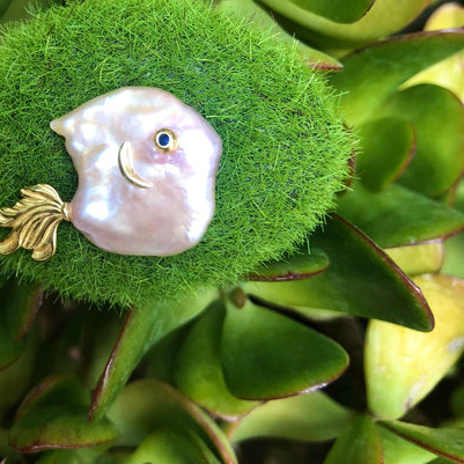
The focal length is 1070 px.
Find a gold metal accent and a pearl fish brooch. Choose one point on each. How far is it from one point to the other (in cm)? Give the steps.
Gold metal accent: at (32, 222), depth ≈ 21.6 cm
Pearl fish brooch: at (124, 179), depth ≈ 21.1 cm
Gap across the image ≈ 2.1 cm
Depth gap = 21.6 − 21.1 = 0.5 cm
Total distance = √(gap across the image² + depth gap²) = √(2.1² + 0.5²) = 2.2 cm
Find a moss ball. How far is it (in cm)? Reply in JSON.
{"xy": [179, 64], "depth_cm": 22.1}
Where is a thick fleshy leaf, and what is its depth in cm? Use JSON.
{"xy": [352, 281], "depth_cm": 25.9}
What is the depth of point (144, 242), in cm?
21.4
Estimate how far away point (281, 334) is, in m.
0.27
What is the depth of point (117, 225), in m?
0.21
